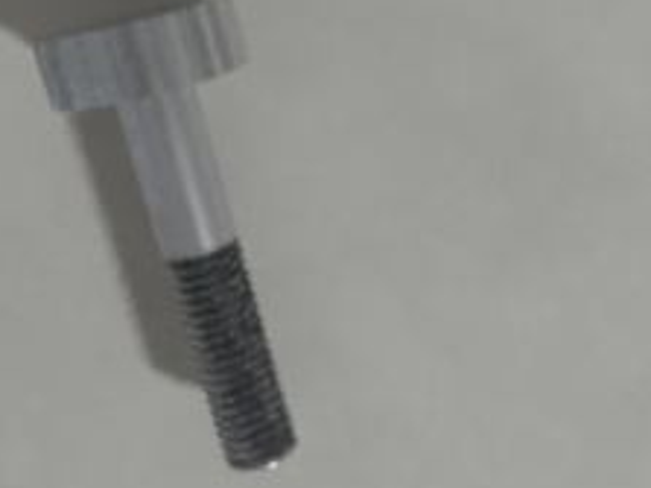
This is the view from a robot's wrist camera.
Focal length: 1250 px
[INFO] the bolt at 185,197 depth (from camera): 30.9 centimeters.
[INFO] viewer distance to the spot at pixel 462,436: 35.4 centimeters.
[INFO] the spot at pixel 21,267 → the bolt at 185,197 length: 7.1 centimeters.
